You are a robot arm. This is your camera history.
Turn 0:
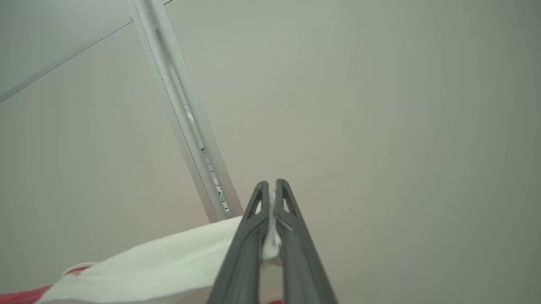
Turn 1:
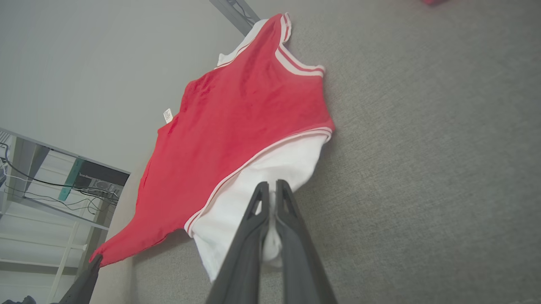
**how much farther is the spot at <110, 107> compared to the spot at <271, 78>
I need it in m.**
about 0.583 m

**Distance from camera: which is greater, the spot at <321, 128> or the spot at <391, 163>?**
the spot at <321, 128>

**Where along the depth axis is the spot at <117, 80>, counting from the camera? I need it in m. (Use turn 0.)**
about 0.462 m

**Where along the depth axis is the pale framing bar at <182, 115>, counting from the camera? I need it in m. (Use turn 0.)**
about 0.452 m

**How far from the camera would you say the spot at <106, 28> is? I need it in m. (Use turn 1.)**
about 0.619 m

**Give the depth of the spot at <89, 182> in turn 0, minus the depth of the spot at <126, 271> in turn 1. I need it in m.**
0.123 m

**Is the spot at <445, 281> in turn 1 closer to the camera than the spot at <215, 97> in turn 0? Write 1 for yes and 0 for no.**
1

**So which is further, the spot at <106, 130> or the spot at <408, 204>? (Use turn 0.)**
the spot at <106, 130>

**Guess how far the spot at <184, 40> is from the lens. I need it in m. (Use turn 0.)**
about 0.451 m

